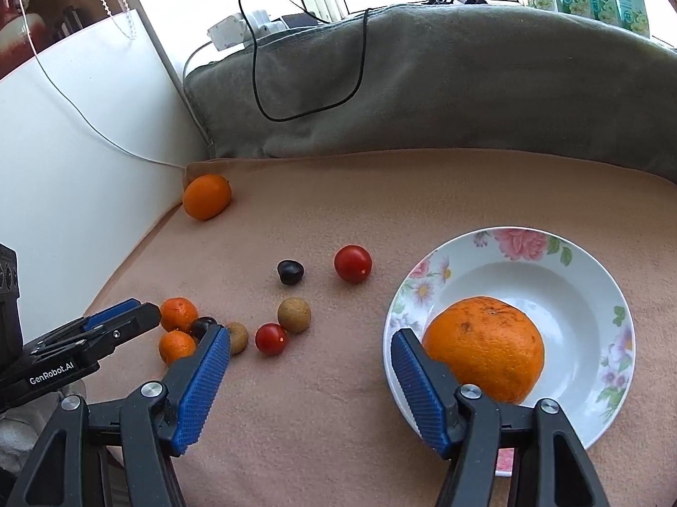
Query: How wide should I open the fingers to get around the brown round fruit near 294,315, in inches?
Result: approximately 1.0 inches
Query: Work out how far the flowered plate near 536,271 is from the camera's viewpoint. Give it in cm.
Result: approximately 17.7 centimetres
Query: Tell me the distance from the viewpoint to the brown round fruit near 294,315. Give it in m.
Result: approximately 0.226 metres
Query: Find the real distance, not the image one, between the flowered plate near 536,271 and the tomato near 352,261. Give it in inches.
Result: approximately 6.0 inches
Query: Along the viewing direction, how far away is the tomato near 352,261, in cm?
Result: approximately 24.5 centimetres
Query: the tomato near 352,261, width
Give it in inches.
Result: approximately 1.3 inches
